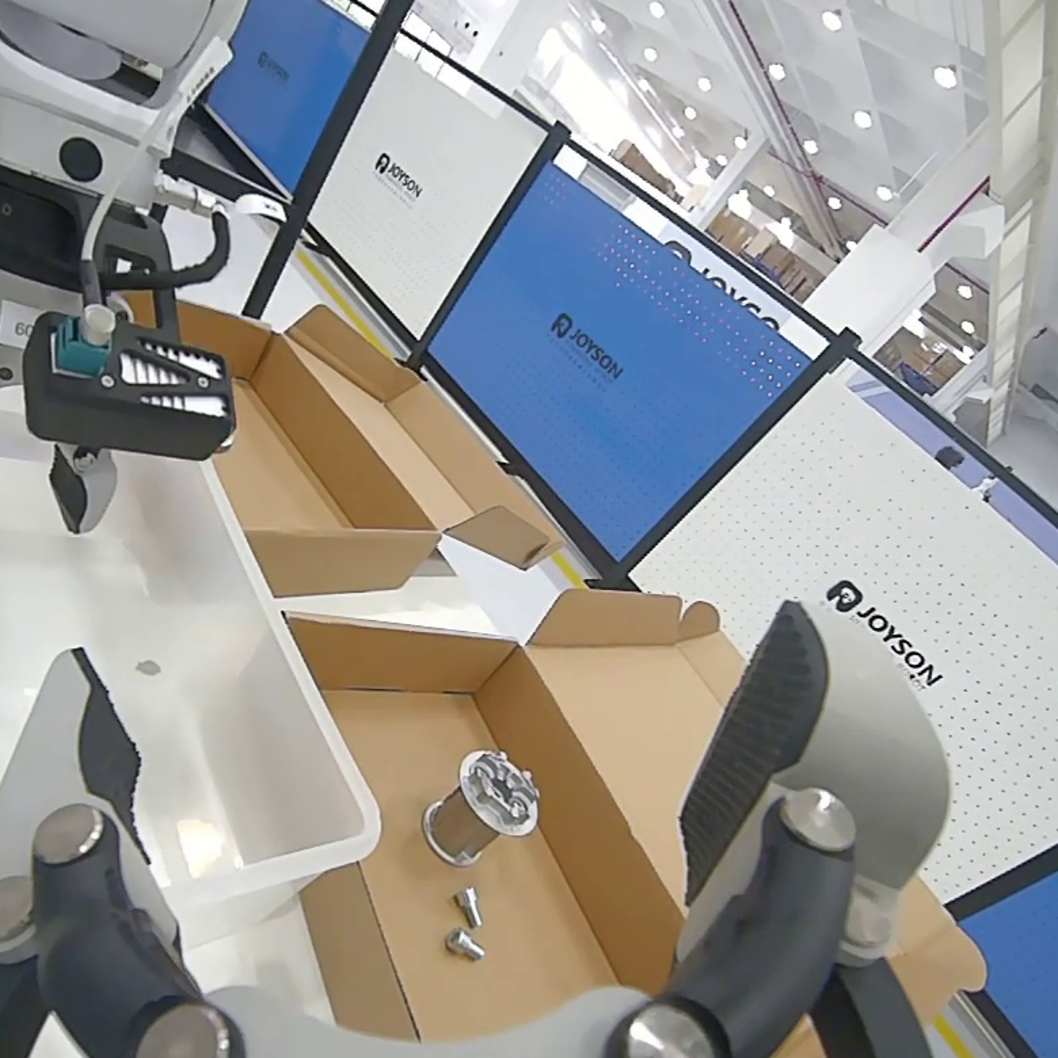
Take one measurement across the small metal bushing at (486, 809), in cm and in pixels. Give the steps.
True size: about 6.8 cm
Edges: (448, 863), (517, 768)
Size in the image = sqrt((517 - 448)^2 + (863 - 768)^2) = 117 px
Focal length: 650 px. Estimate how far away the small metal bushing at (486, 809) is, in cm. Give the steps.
Depth = focal length * true size / size in the image = 650 * 6.8 / 117 = 37.8 cm
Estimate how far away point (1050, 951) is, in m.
1.50
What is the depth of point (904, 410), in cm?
201.8
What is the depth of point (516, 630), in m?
0.67
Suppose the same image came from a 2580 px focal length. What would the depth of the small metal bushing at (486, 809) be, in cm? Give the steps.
Depth = focal length * true size / size in the image = 2580 * 6.8 / 117 = 149.9 cm
